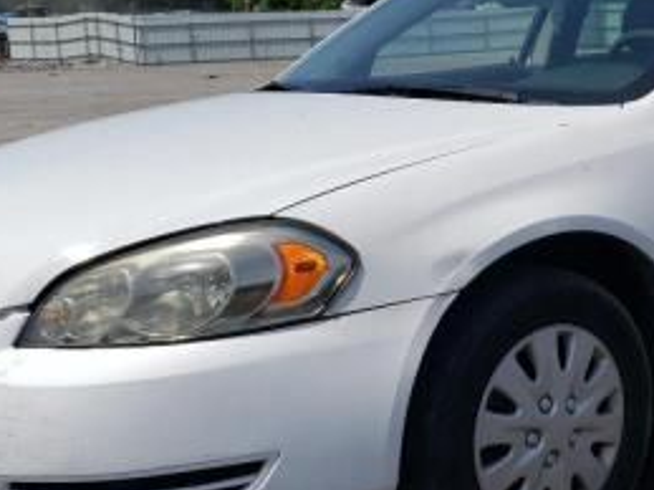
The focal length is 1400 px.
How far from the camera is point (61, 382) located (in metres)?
2.74

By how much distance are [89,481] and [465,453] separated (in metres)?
0.77

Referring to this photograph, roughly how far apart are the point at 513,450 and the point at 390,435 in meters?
0.34

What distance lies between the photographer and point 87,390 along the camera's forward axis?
8.91 ft

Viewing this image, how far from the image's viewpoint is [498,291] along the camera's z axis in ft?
9.92

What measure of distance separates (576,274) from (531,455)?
44cm

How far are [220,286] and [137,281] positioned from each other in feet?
0.53

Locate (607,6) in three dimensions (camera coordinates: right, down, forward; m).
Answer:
(0.77, -0.66, 3.83)

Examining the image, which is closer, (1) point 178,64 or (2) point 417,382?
(2) point 417,382

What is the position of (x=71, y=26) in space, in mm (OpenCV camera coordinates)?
(-7828, -6752, 45705)

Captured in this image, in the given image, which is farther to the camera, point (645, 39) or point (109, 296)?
point (645, 39)

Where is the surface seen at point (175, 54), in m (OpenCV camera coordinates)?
(-3.97, -5.06, 38.80)

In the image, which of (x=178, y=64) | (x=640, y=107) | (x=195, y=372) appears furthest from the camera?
(x=178, y=64)

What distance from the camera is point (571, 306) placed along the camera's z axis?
10.1 ft

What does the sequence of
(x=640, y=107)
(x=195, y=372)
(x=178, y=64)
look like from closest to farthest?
(x=195, y=372) < (x=640, y=107) < (x=178, y=64)

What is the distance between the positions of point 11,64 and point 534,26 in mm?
42623

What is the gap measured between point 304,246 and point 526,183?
56cm

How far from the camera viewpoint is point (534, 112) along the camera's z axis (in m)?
3.33

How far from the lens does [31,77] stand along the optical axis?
35.6 meters

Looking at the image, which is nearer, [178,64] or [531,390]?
[531,390]

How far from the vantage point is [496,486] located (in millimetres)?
3013

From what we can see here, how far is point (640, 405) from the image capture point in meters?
3.25

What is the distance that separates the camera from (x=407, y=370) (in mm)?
2870
